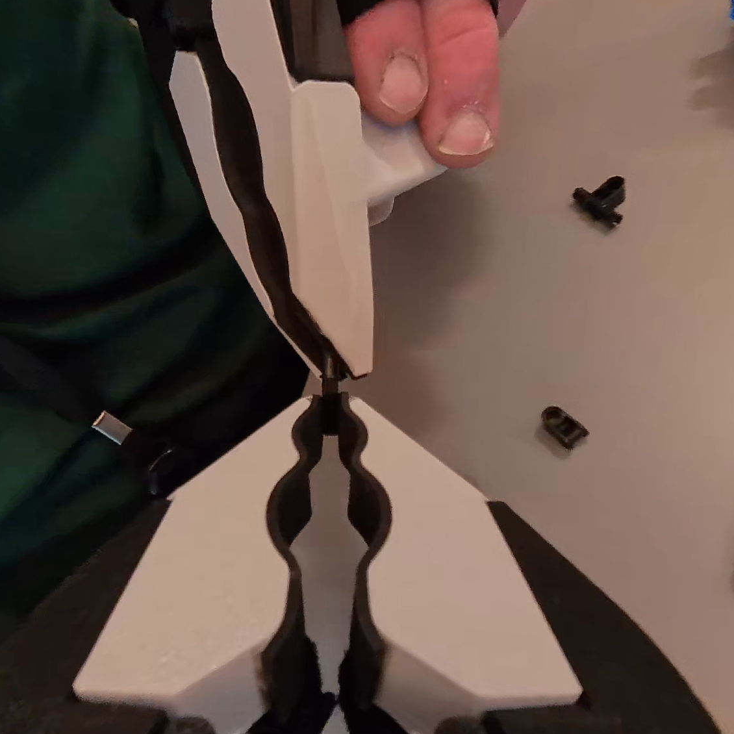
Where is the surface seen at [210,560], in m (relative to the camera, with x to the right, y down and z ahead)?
(-0.024, 0.030, 0.076)

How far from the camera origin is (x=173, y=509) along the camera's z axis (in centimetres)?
8.7

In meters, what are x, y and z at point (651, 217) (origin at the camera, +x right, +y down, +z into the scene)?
(0.105, -0.052, 0.216)

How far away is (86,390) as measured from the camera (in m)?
0.210

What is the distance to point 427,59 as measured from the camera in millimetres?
139

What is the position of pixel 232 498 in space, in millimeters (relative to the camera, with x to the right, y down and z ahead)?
(-24, 24, 90)

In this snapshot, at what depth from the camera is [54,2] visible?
216mm

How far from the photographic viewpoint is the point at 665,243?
208 mm

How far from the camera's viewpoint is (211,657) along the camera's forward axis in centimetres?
6.1

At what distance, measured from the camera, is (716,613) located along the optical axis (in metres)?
0.145

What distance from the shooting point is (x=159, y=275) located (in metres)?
0.233

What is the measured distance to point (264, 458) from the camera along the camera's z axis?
10.2 centimetres

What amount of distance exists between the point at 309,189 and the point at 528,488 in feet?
0.398

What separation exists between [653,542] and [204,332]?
192 millimetres
